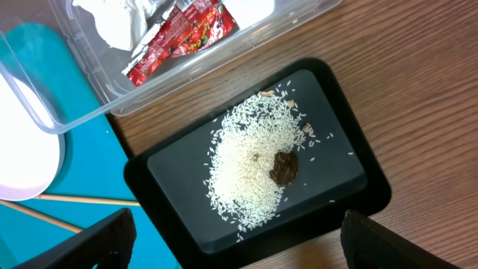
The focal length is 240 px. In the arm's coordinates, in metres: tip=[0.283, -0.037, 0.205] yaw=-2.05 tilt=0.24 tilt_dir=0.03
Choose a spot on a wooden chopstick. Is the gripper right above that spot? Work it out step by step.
Wooden chopstick: at (25, 210)
Where the gripper would land: (258, 125)
Gap right in the picture: about -0.359 m
Gap up in the picture: about -0.146 m
Picture right, in the arm's axes = (cos(yaw), sin(yaw)) = (cos(-2.05), sin(-2.05)) = (-0.461, -0.887)
Picture up, in the arm's axes = (-sin(yaw), cos(yaw)) = (0.887, -0.461)
Move = gap right * picture right + gap up * picture up = -0.359 * (-0.461, -0.887) + (-0.146) * (0.887, -0.461) = (0.036, 0.386) m
Target = tip + move = (0.283, -0.037) + (0.036, 0.386) = (0.319, 0.349) m
Length of the move = sqrt(0.036^2 + 0.386^2) = 0.388 m
Lined up (within 0.02 m)? 0.388 >= 0.02, so no
